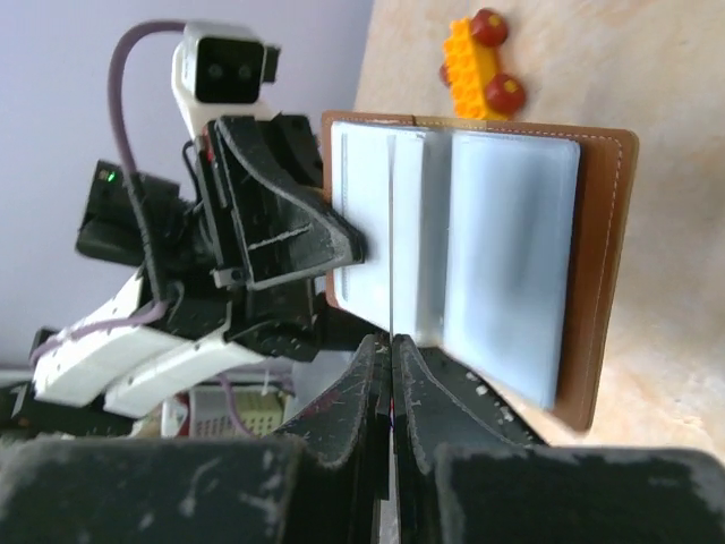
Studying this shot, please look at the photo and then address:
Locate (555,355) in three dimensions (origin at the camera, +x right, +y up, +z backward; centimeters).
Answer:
(6.7, -2.9, -16.4)

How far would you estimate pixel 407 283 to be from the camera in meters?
0.21

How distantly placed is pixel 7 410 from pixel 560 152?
62.5 cm

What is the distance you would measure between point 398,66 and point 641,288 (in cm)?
41.8

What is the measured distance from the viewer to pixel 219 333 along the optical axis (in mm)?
452

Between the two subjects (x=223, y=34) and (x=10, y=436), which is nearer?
(x=223, y=34)

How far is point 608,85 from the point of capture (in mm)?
264

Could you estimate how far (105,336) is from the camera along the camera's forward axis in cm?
45.1

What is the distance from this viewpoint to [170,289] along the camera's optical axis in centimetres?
38.1

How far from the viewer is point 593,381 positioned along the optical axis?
15.5cm

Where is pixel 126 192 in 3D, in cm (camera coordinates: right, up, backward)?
(-15.3, 5.2, -33.1)

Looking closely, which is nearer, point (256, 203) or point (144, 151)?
point (256, 203)

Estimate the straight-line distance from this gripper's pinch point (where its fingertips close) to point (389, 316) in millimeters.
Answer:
84

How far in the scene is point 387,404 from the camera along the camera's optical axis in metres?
0.10

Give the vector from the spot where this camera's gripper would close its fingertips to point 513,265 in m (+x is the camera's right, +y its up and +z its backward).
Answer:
(0.046, 0.024, -0.024)

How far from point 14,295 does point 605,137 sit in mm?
790

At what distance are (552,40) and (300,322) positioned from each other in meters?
0.30

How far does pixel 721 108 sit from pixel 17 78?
724 mm

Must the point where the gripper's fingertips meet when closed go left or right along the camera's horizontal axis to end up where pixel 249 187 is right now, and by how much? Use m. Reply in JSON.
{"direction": "left", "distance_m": 0.072}

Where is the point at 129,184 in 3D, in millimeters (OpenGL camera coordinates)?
(-149, 57, -328)

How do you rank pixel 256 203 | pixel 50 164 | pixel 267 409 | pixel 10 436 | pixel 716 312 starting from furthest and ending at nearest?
pixel 267 409
pixel 50 164
pixel 10 436
pixel 256 203
pixel 716 312

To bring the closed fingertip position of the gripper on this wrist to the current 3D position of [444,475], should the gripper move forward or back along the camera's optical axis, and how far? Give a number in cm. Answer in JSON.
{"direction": "back", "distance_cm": 11.6}

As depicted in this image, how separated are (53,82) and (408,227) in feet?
2.03

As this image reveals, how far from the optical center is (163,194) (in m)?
0.34

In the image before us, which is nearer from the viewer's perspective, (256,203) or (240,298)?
(256,203)

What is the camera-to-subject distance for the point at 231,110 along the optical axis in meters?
0.31

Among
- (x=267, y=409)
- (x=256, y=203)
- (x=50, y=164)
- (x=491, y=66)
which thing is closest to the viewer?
(x=256, y=203)
